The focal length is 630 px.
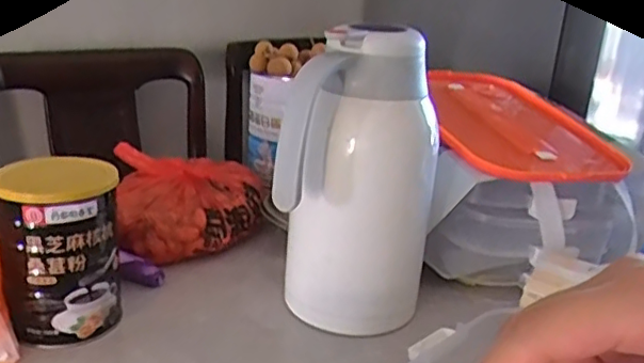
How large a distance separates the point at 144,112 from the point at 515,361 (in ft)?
3.565

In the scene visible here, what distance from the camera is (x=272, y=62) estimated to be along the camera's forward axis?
32.79 inches

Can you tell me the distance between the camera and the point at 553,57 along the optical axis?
4.498ft

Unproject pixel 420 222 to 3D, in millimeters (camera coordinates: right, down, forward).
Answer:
(93, 39, 595)

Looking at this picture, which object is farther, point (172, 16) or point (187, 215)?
point (172, 16)

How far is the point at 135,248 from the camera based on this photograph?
26.39 inches

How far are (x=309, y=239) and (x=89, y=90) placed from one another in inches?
27.30

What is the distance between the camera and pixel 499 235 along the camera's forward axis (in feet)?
2.207

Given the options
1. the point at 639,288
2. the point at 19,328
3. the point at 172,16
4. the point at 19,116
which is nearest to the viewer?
the point at 639,288

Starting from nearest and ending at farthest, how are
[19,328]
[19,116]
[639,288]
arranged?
[639,288] → [19,328] → [19,116]

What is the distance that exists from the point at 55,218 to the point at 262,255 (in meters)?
0.265

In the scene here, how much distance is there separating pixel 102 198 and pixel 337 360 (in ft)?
0.816

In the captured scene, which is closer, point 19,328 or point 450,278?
point 19,328

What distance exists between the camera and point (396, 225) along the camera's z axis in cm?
56.6

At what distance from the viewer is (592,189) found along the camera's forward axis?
68.3cm

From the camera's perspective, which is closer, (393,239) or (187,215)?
(393,239)

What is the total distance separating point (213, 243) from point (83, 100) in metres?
0.529

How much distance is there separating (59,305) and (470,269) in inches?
16.10

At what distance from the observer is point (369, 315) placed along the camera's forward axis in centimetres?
56.4

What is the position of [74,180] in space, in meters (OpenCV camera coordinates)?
(-0.213, 0.000, 0.542)

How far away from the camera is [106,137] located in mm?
1129

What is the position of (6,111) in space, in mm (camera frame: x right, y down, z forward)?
(-539, -120, 1080)

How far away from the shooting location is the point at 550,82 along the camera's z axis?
4.545 ft
